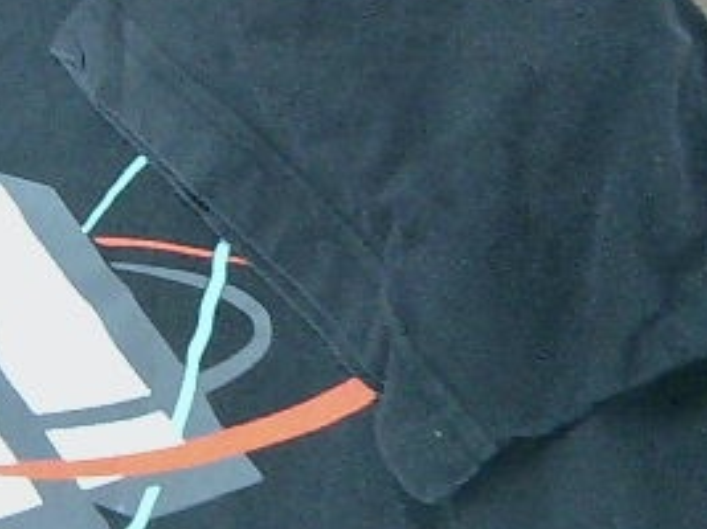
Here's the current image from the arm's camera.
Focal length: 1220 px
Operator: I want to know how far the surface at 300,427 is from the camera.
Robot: The depth is 0.331 meters.
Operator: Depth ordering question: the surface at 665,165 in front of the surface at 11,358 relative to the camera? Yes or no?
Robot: yes
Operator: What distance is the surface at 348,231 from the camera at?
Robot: About 0.319 meters.
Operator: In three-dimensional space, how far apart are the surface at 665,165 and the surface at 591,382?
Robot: Roughly 0.053 meters.
